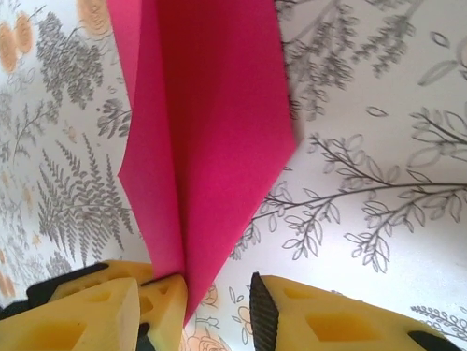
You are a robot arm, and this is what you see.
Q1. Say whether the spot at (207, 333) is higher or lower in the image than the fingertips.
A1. lower

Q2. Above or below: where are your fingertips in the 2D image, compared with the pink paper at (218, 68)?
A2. below

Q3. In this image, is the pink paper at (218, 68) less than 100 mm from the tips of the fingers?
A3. yes

